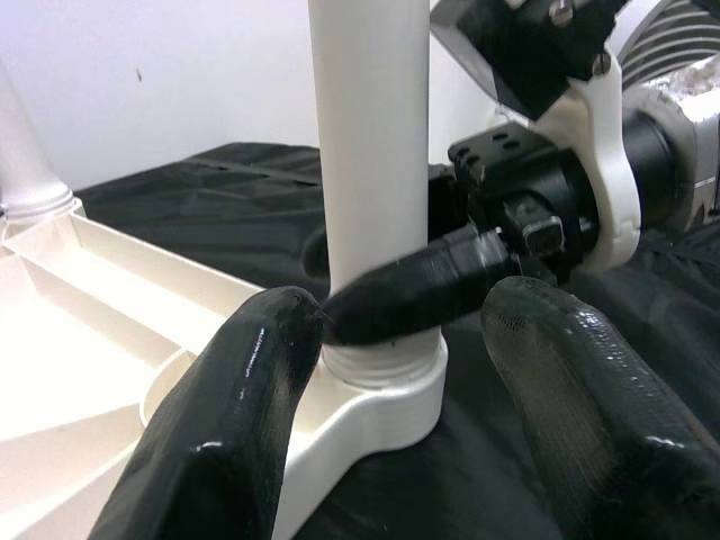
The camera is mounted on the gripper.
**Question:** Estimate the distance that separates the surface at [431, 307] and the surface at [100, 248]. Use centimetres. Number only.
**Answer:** 28.6

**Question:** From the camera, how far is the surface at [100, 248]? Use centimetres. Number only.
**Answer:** 33.4

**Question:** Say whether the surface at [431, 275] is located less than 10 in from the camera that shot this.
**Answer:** Yes

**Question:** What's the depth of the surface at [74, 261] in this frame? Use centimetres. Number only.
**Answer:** 34.1

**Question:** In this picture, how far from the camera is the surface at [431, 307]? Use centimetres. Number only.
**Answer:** 14.7

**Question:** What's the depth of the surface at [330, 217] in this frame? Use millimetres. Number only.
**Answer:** 158

